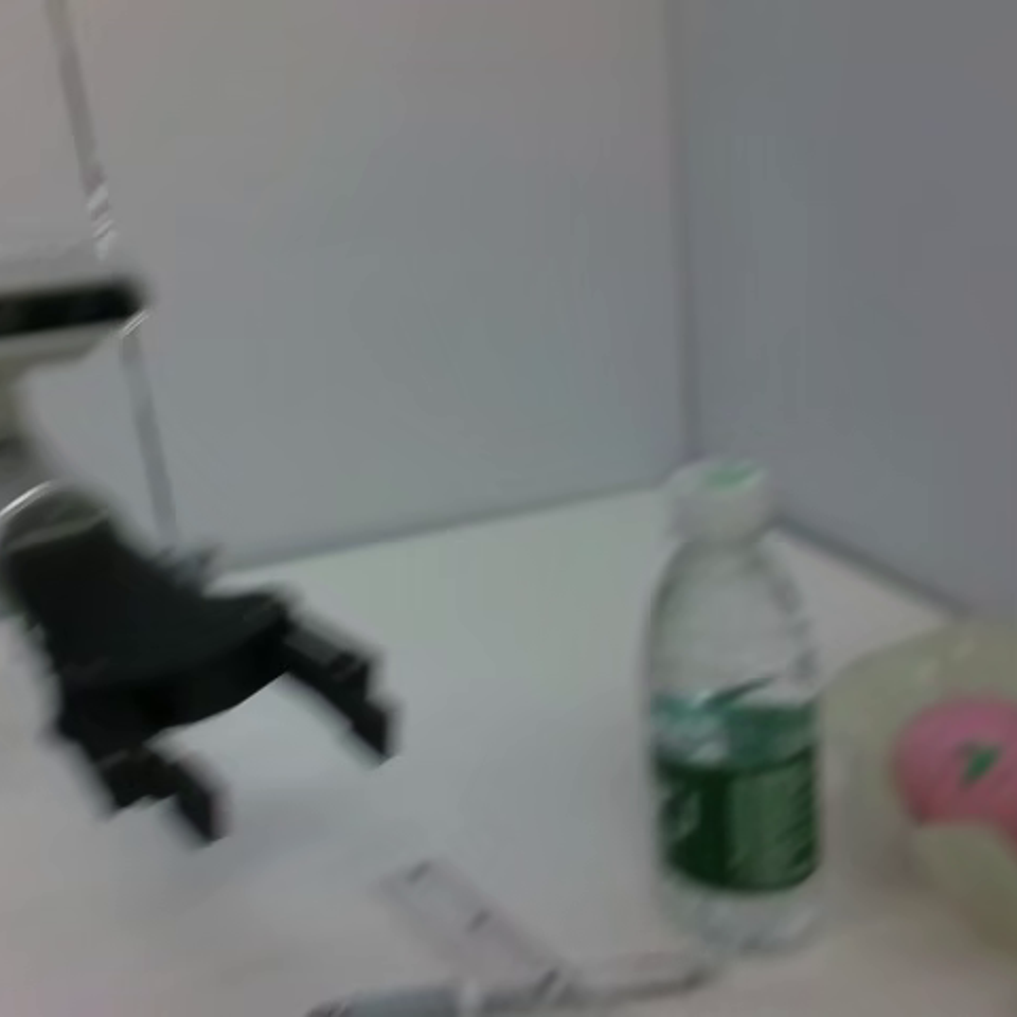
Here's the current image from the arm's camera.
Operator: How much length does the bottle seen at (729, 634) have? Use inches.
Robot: Roughly 7.1 inches.
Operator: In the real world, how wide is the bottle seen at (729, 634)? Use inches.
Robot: Roughly 2.2 inches.
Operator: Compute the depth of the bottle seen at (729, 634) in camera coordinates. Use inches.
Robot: Roughly 16.8 inches.
